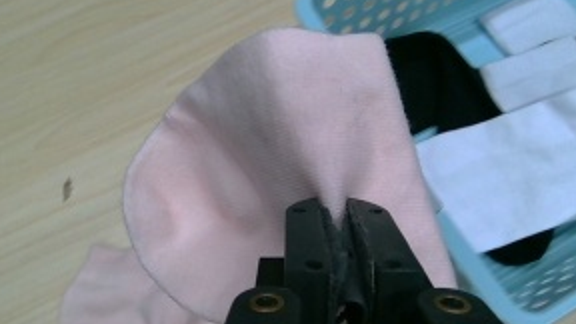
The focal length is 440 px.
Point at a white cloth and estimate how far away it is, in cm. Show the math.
Location: (547, 167)
Edges: (538, 103), (571, 218)
Span in pixels = √((571 - 538)² + (218 - 103)²) = 120 px
Real span ≈ 7.7 cm
Distance from the camera = focal length × real span / span in pixels = 440 × 7.7 / 120 = 28.2 cm
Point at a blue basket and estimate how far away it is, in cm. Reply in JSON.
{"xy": [391, 5], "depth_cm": 28.6}
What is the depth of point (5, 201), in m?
0.288
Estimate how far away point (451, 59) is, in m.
0.305
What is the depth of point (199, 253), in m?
0.161
